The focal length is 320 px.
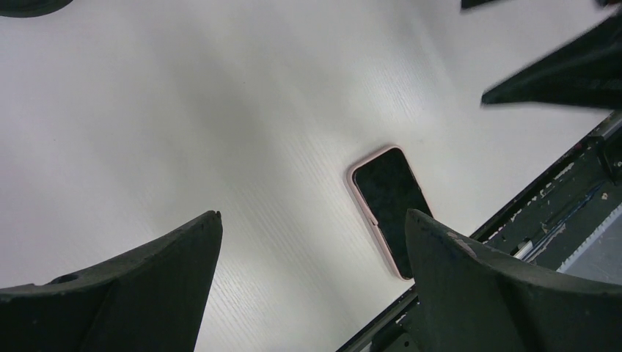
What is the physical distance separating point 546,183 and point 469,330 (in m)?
0.469

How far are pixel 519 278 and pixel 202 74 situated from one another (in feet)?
0.998

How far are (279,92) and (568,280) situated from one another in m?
0.295

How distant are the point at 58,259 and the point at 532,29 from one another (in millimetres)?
616

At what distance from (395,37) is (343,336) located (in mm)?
349

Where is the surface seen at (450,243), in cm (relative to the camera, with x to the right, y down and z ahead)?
(4.2, 2.1, 9.9)

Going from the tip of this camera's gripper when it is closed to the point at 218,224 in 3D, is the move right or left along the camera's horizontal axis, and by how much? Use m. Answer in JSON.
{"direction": "left", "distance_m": 0.043}

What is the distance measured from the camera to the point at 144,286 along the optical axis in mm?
82

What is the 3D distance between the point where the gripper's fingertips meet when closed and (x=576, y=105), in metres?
0.179

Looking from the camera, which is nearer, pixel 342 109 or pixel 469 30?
pixel 342 109

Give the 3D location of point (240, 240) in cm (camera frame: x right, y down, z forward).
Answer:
(-7.6, 6.4, 31.7)

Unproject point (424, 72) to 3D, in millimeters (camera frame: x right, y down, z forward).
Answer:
(131, -127, 382)

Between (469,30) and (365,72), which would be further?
(469,30)

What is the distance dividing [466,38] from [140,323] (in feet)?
1.489

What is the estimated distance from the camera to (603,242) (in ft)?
1.605

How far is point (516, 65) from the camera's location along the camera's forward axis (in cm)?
43.0

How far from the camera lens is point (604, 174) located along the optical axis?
0.486 meters

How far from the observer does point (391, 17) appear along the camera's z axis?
36.7 centimetres

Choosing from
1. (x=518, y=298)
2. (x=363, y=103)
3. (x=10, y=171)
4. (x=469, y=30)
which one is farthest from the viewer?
(x=469, y=30)

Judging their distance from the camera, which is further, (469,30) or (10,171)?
(469,30)

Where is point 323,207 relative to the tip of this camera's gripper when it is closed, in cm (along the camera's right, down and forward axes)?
(1.0, 1.5, 19.5)

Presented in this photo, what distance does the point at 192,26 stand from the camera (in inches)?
11.79

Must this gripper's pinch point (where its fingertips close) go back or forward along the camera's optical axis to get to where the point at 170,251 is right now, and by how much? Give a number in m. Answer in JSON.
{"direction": "back", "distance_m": 0.052}

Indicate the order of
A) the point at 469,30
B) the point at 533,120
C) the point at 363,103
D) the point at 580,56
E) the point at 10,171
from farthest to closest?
1. the point at 533,120
2. the point at 469,30
3. the point at 363,103
4. the point at 10,171
5. the point at 580,56

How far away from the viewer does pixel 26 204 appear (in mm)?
261

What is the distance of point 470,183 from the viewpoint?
16.04 inches

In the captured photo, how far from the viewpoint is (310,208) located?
0.339 meters
